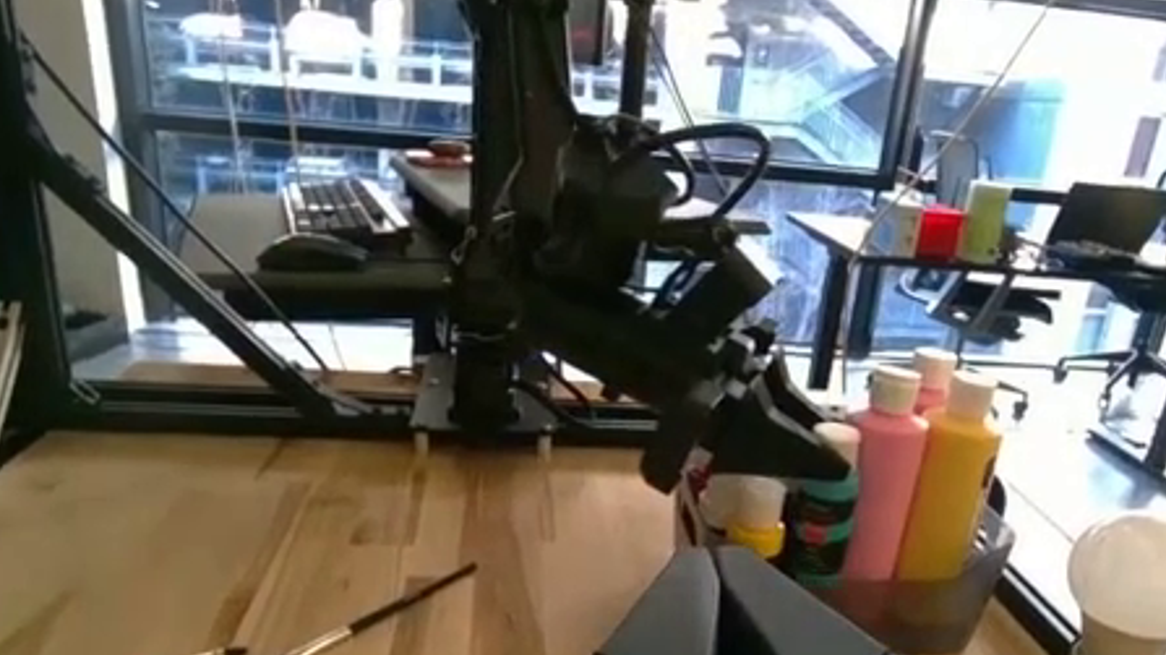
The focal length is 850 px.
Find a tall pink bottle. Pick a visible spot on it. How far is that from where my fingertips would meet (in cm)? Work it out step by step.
Where the fingertips would meet: at (727, 577), depth ≈ 10.9 cm
Tall pink bottle: at (893, 431), depth ≈ 49.2 cm
Forward = object depth − fingertip depth = 49.2 − 10.9 = 38.3 cm
Right of the fingertips ≈ 13.4 cm
Down from the fingertips ≈ -1.9 cm
Total distance = √(forward² + right² + down²) = √(38.3² + 13.4² + (-1.9)²) = 40.6 cm
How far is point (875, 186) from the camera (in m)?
3.609
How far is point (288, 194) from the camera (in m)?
1.354
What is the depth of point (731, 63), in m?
3.413
